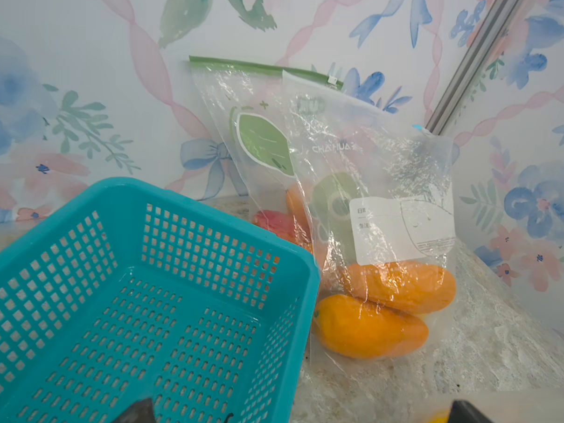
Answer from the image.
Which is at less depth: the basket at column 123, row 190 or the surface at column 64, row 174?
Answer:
basket at column 123, row 190
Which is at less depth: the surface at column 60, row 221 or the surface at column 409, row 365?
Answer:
surface at column 60, row 221
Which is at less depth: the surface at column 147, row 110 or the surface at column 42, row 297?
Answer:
surface at column 42, row 297
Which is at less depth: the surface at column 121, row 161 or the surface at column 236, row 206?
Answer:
surface at column 121, row 161
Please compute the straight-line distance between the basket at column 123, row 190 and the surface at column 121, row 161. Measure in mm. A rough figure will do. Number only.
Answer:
122
